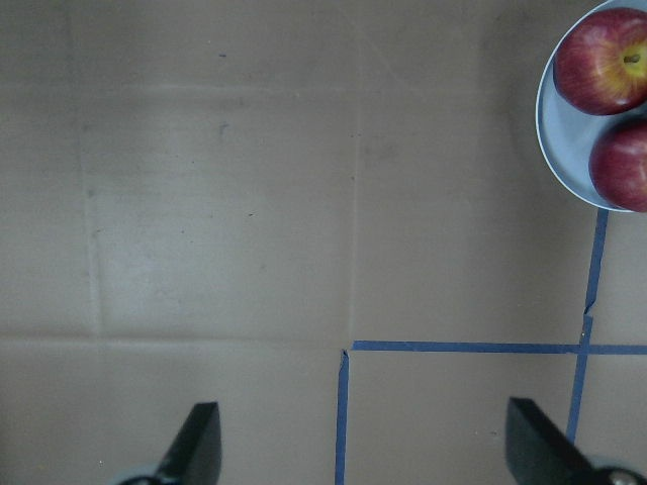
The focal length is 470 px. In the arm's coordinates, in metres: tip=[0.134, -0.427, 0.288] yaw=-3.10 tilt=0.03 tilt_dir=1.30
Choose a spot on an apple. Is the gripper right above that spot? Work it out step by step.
Apple: at (619, 154)
Where the gripper would land: (341, 261)
Offset right in the image ≈ 0.226 m
Offset up in the image ≈ 0.093 m
Image right, in the arm's axes = (cos(yaw), sin(yaw)) = (cos(-3.10), sin(-3.10)) = (-0.999, -0.042)
Image up, in the arm's axes = (-sin(yaw), cos(yaw)) = (0.042, -0.999)
Move = offset right * image right + offset up * image up = 0.226 * (-0.999, -0.042) + 0.093 * (0.042, -0.999) = (-0.222, -0.102) m
Goal = tip + move = (0.134, -0.427) + (-0.222, -0.102) = (-0.088, -0.529) m
Length of the move = sqrt((-0.222)^2 + (-0.102)^2) = 0.244 m
Lined up (within 0.02 m)? 0.244 >= 0.02, so no
